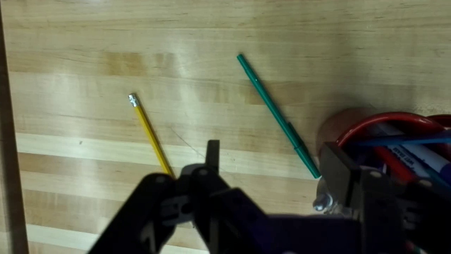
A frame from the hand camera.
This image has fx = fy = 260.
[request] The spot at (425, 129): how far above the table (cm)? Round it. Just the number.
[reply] 8
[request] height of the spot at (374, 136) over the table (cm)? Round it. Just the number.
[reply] 6
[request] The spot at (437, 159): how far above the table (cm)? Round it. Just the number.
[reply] 8
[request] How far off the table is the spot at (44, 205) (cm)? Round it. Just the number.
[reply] 0
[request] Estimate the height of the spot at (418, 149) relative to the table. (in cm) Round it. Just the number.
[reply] 7
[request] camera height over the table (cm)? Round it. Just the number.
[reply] 28
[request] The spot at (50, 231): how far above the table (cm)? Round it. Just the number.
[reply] 0
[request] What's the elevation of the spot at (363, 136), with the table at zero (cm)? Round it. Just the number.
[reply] 5
